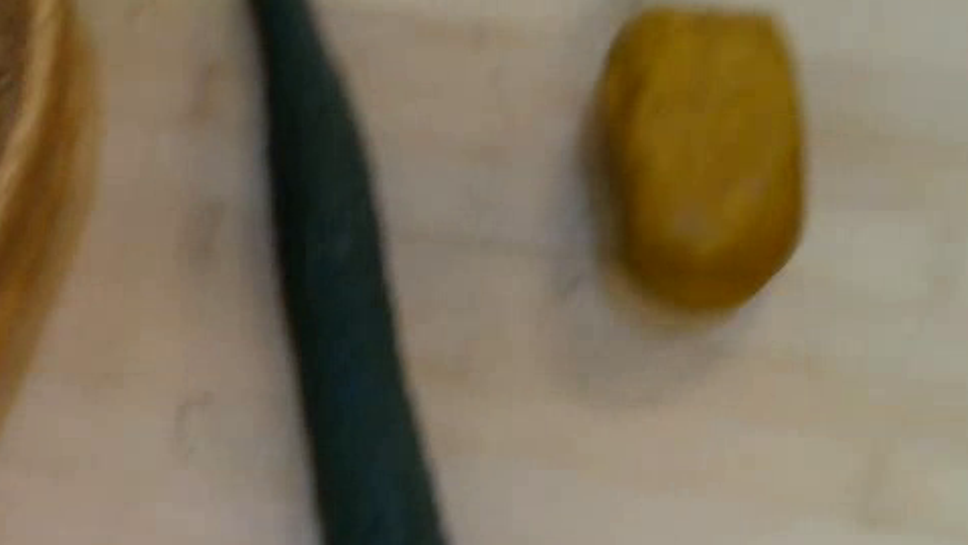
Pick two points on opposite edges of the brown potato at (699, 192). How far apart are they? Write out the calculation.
Physical size ≈ 9.3 cm
Opposite edges: (691, 7), (705, 317)
Size in the image = √((705 − 691)² + (317 − 7)²) = 310 px
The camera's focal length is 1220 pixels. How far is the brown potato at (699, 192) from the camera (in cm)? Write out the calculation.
Distance = focal length × physical size ÷ size in the image = 1220 × 9.3 ÷ 310 = 36.6 cm
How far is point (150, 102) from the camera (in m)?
0.45
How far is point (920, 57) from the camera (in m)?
0.40
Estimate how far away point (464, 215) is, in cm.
41.9
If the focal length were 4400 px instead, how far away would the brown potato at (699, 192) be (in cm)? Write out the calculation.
Distance = focal length × physical size ÷ size in the image = 4400 × 9.3 ÷ 310 = 132.0 cm
